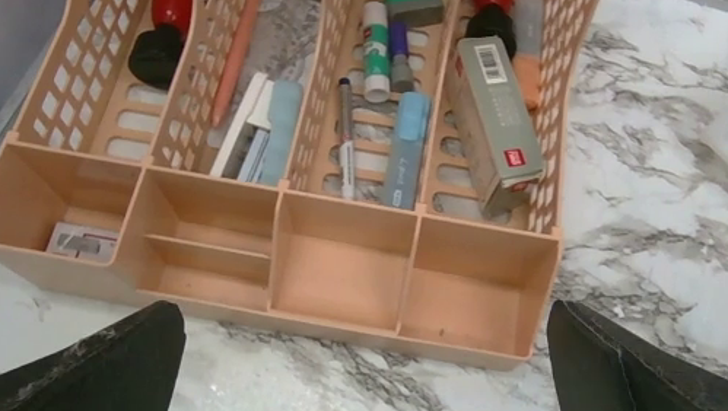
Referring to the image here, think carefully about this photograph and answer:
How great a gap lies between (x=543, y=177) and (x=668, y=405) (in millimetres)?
343

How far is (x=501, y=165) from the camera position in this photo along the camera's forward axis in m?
0.407

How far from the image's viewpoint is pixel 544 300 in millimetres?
362

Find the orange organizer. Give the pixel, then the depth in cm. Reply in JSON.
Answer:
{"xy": [342, 274], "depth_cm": 41.1}

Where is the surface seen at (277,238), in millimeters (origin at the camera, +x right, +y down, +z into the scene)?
(-49, 19, 371)

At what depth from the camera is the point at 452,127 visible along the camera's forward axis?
0.484 meters

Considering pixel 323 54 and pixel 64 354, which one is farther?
pixel 323 54

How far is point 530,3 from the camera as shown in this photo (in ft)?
1.684

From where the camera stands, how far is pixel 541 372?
410 millimetres

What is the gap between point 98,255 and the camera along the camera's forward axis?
42.2 centimetres

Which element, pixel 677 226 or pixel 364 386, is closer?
pixel 364 386

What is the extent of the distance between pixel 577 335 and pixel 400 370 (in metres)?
0.297

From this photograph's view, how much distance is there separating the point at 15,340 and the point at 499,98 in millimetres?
355

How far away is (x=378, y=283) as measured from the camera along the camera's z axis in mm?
409

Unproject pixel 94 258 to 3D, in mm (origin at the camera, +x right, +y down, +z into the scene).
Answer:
(-176, 35, 421)

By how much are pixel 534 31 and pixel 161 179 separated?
12.14 inches

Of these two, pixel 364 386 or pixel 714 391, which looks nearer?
pixel 714 391

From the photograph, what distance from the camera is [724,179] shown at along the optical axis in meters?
0.475
